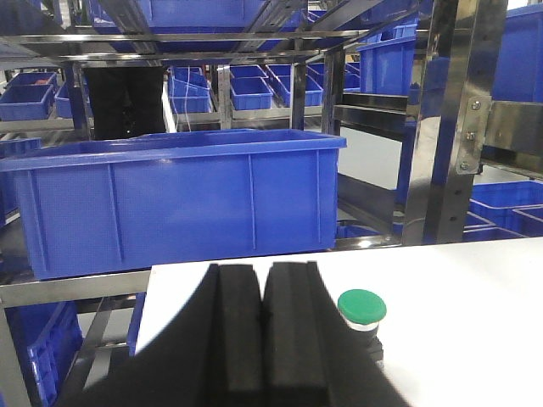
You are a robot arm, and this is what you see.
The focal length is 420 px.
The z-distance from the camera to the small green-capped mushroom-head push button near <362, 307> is 12.7 in.
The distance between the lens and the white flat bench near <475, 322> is 16.2 in.
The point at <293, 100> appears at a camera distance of 51.9 in.
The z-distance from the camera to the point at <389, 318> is 16.5 in.
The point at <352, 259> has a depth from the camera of 20.5 in.
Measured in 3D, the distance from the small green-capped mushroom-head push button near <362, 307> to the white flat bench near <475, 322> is 6.4 in.
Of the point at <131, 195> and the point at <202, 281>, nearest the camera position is the point at <202, 281>.
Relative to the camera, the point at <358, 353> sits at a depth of 3.1 in.
